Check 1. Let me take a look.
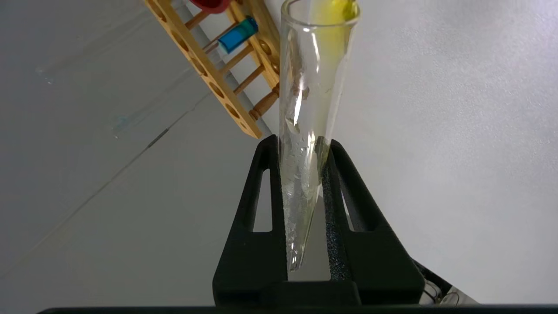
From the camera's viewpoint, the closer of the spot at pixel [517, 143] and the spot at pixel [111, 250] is the spot at pixel [517, 143].
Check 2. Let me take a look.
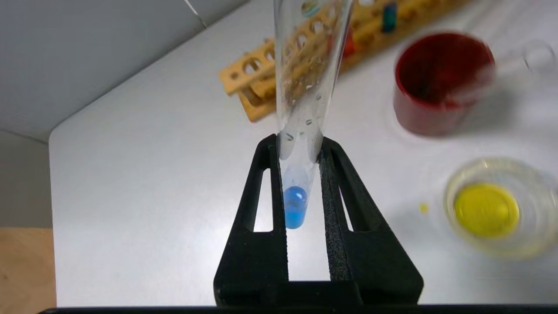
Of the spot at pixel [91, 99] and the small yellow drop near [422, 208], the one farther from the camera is the spot at pixel [91, 99].
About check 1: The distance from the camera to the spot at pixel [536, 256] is 258 millimetres.
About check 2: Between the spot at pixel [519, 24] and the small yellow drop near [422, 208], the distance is 250 millimetres.
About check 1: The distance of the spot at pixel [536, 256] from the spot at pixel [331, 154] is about 270 millimetres.
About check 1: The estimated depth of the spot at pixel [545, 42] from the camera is 134 millimetres.
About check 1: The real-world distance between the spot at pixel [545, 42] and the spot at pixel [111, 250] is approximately 616 millimetres.
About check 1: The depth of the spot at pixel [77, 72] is 395 millimetres.
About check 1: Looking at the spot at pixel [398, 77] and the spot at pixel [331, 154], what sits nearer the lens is the spot at pixel [331, 154].
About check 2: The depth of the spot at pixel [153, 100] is 496 millimetres.
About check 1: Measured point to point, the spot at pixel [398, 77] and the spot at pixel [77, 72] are 424 millimetres apart.
